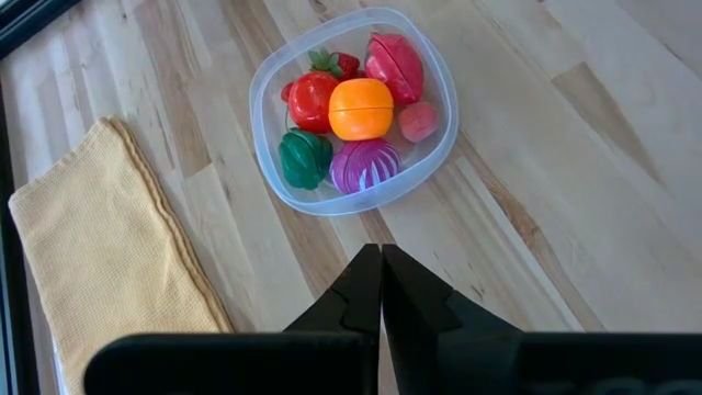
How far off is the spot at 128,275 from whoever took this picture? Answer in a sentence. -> The spot at 128,275 is at a depth of 337 mm.
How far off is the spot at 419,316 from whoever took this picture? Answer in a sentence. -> The spot at 419,316 is at a depth of 66 mm.
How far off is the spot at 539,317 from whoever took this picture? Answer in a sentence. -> The spot at 539,317 is at a depth of 241 mm.
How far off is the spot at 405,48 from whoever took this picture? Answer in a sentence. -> The spot at 405,48 is at a depth of 284 mm.
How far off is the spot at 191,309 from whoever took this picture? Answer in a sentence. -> The spot at 191,309 is at a depth of 305 mm.
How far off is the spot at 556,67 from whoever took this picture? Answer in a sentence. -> The spot at 556,67 is at a depth of 272 mm.
